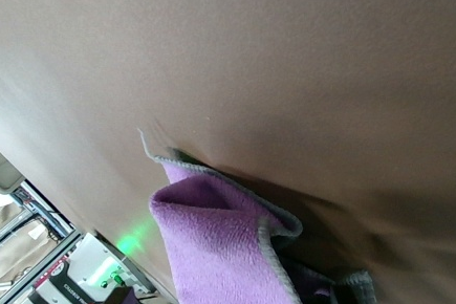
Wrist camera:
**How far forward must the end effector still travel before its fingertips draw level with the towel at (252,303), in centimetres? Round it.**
~2 centimetres

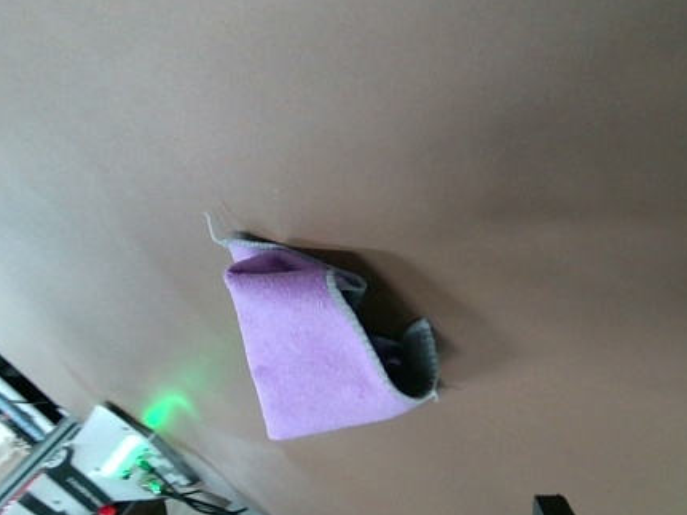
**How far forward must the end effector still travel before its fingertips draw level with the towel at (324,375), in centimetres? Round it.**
~17 centimetres

